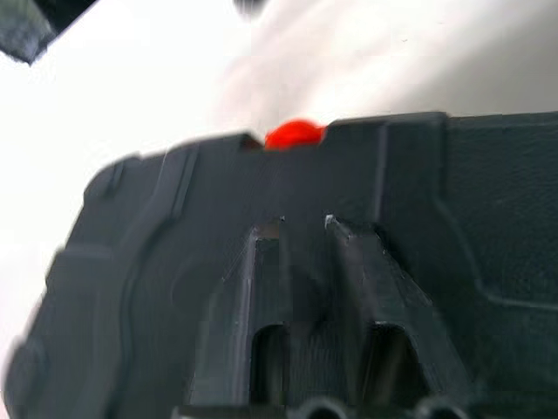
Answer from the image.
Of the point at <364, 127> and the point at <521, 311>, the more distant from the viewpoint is the point at <364, 127>.
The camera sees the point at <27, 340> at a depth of 0.147 m.
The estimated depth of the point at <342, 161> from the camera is 0.115 m.
